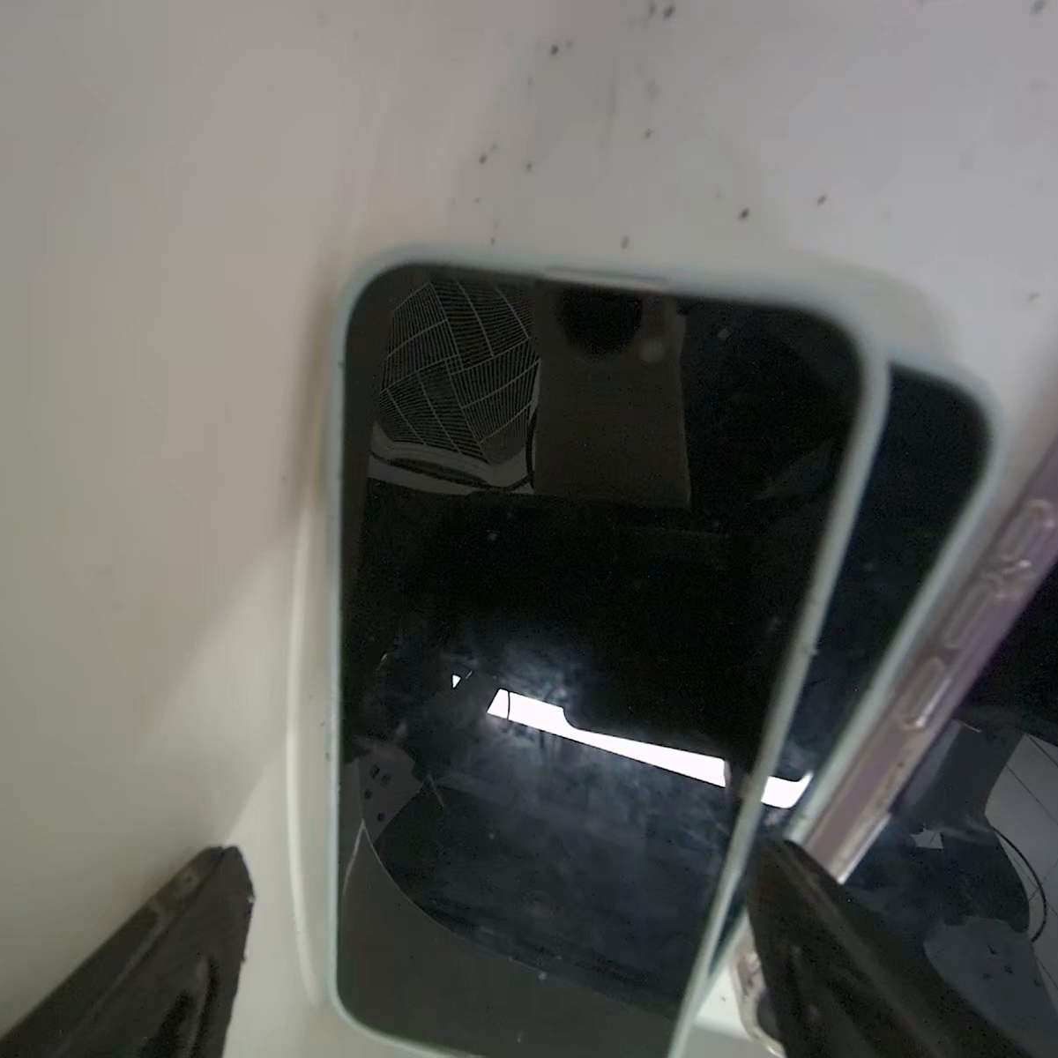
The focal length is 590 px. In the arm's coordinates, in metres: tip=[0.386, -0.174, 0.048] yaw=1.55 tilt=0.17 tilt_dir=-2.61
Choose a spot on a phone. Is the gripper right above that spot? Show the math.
Phone: pixel (1053, 821)
Where the gripper would land: (484, 752)
Error right in the image ≈ 0.104 m
Error up in the image ≈ -0.004 m
Image right, in the arm's axes = (cos(yaw), sin(yaw)) = (cos(1.55), sin(1.55)) = (0.021, 1.000)
Image up, in the arm's axes = (-sin(yaw), cos(yaw)) = (-1.000, 0.021)
Move = error right × image right + error up × image up = 0.104 × (0.021, 1.000) + (-0.004) × (-1.000, 0.021) = (0.006, 0.104) m
Target = tip + move = (0.386, -0.174) + (0.006, 0.104) = (0.392, -0.070) m
Length of the move = √(0.006² + 0.104²) = 0.104 m
Lined up (within 0.02 m)? 0.104 ≥ 0.02, so no
